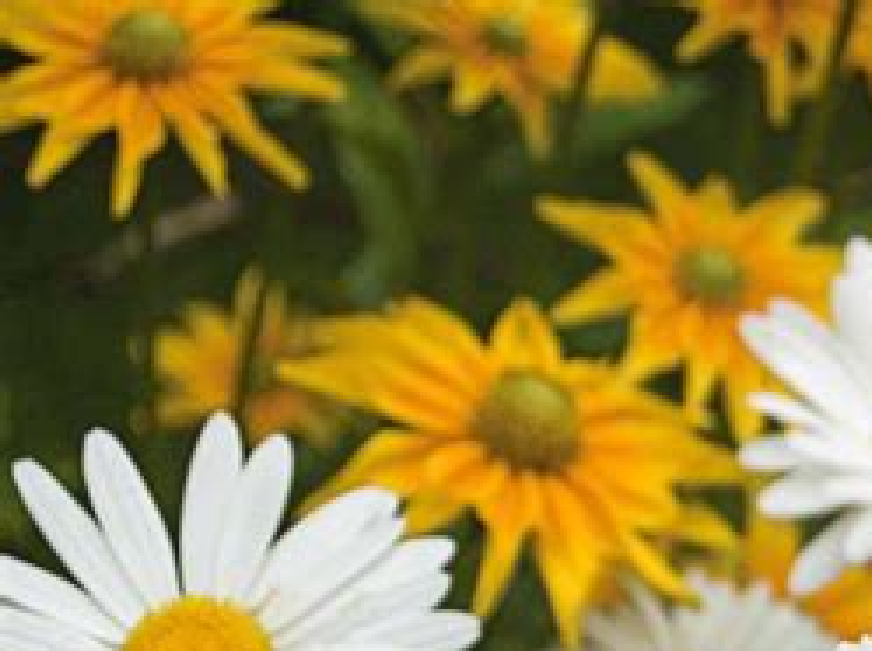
- Actual length of the yellow flower at column 520, row 446, please. Report lengths in inches. Say it as you would aloud.
- three inches
